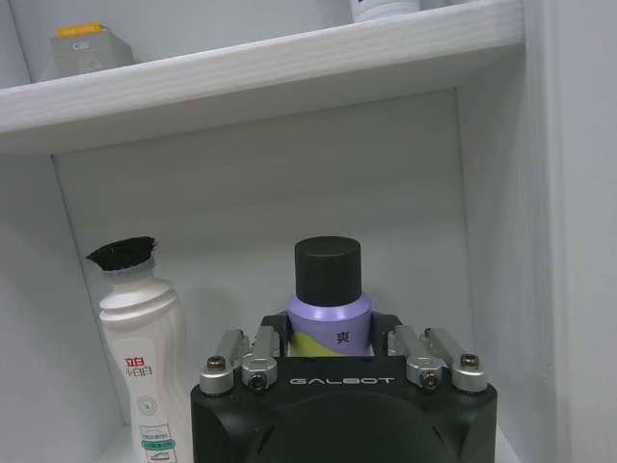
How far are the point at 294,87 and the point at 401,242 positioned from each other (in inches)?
5.16

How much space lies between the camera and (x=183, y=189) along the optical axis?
9.95 inches

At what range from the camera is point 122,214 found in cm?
25.9

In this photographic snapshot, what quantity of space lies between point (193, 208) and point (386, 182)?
0.129 meters

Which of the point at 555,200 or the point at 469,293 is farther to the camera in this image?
the point at 469,293

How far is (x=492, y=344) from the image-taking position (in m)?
0.225

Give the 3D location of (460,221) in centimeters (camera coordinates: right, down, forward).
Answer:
(9.7, -1.0, 24.4)

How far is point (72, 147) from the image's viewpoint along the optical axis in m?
0.225

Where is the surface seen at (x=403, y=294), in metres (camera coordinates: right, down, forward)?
(0.064, 0.039, 0.257)

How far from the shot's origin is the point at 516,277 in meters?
0.175

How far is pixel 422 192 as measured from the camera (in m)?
0.242

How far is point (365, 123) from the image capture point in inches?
9.25

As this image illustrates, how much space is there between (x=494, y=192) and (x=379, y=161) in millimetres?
75

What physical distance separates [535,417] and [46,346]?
10.53 inches

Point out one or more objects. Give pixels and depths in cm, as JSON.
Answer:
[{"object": "purple bottle", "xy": [330, 323], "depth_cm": 18.8}, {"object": "white bottle", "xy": [143, 352], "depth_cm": 19.1}, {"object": "small box", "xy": [82, 43], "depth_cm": 20.1}]

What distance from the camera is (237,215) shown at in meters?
0.254

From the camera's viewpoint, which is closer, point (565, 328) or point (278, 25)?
point (565, 328)

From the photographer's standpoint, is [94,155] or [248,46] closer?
[248,46]
